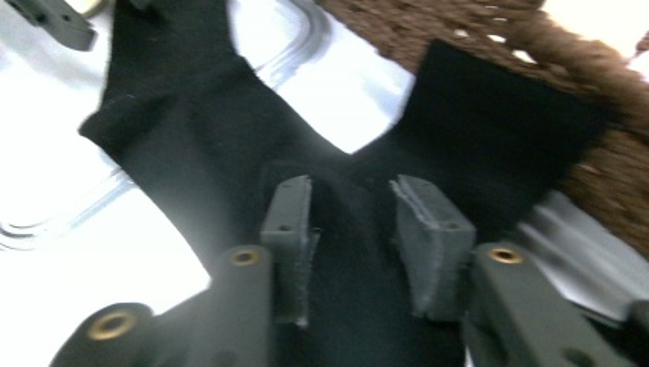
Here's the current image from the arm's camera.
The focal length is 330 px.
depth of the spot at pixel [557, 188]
14.1 cm from the camera.

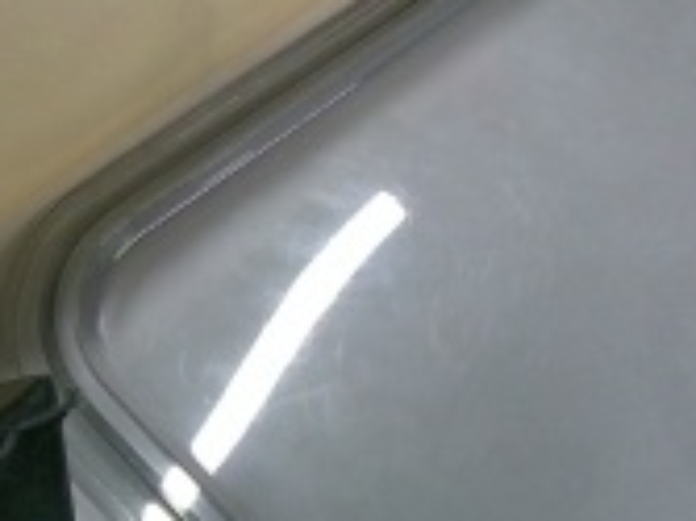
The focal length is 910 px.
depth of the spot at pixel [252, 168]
15.9 cm from the camera.

